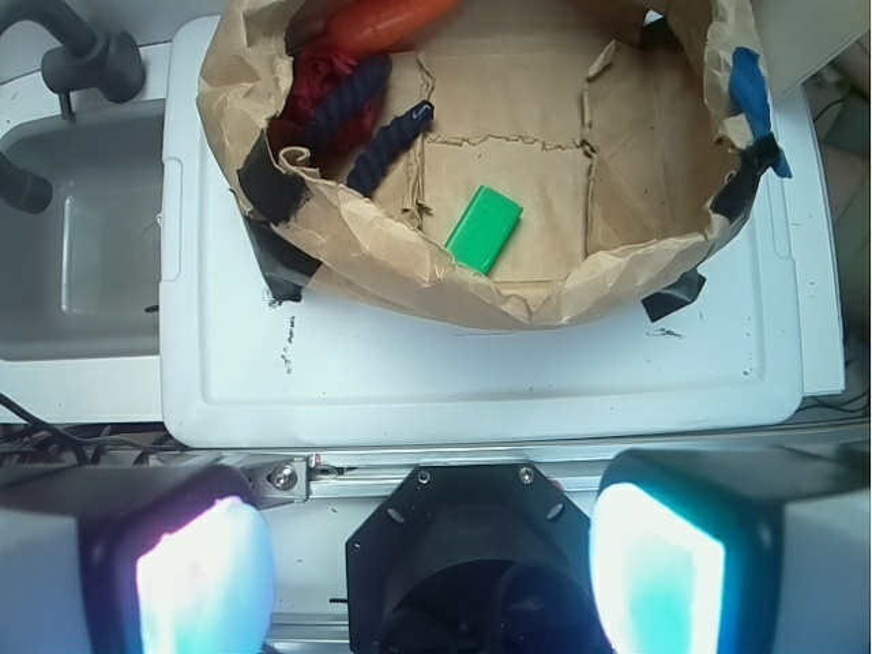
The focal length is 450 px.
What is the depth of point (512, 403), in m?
0.276
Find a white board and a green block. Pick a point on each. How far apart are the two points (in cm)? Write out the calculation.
White board: pixel (477, 380), depth ≈ 27.7 cm
Green block: pixel (485, 228), depth ≈ 26.2 cm
Difference in the image plane ≈ 9.0 cm
Depth difference = 27.7 − 26.2 = 1.5 cm
Straight-line distance = √(difference in the image plane² + depth difference²) = √(9.0² + 1.5²) = 9.1 cm
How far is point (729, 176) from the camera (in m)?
0.158
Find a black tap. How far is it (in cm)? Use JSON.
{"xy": [23, 185], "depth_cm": 32.3}
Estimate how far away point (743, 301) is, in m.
0.278
